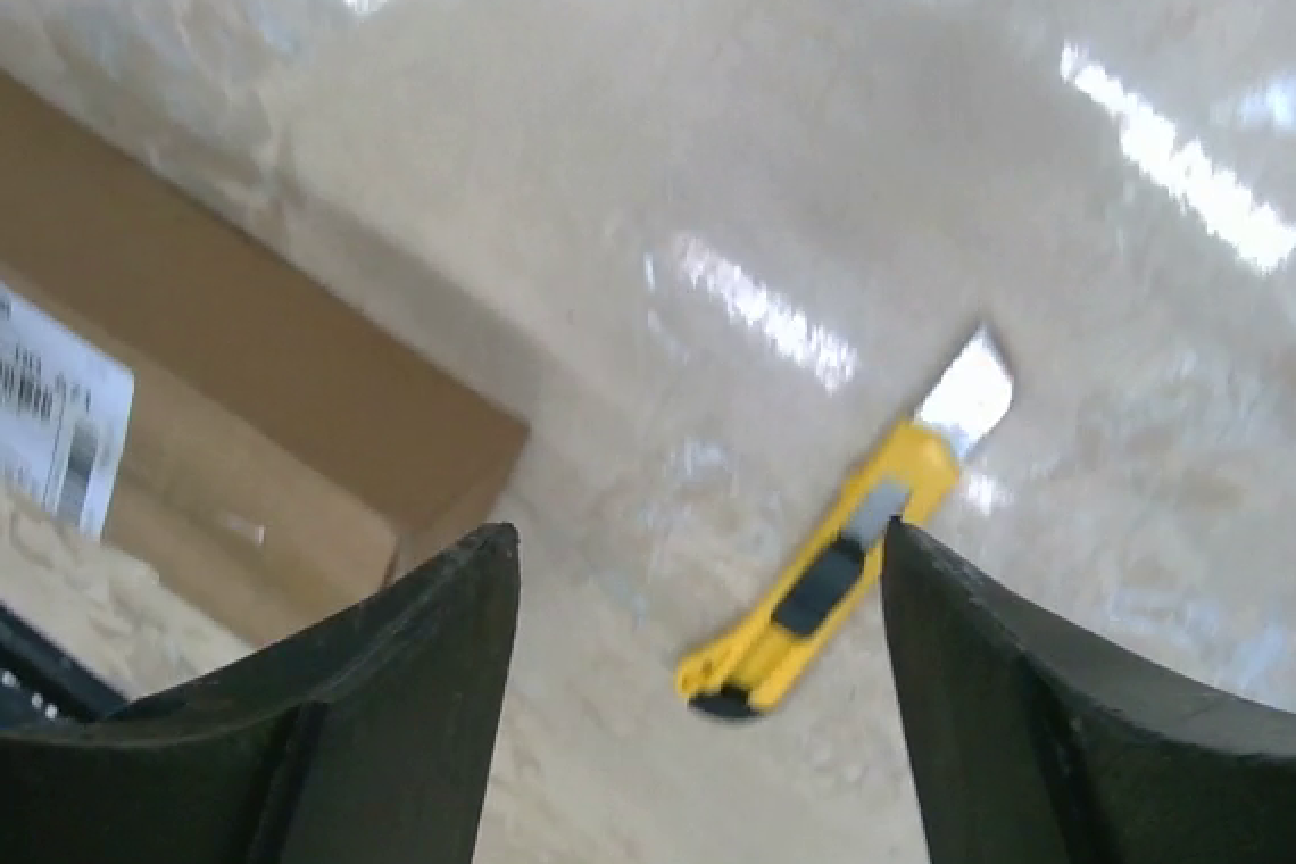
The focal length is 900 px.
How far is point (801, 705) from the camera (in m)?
0.300
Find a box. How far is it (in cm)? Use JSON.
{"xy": [301, 460], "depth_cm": 22.1}
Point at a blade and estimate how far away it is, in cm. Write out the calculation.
Pixel: (967, 403)
Endpoints: (942, 434), (1001, 359)
Apparent span = sqrt((1001 - 942)**2 + (434 - 359)**2) = 95 px
Physical span ~ 2.6 cm
Distance = focal length * physical span / apparent span = 900 * 2.6 / 95 = 24.6 cm
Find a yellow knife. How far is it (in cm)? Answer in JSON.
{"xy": [740, 671], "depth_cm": 28.9}
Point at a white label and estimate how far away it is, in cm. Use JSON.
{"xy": [42, 396], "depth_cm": 23.7}
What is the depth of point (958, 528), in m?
0.258
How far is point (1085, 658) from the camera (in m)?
0.088
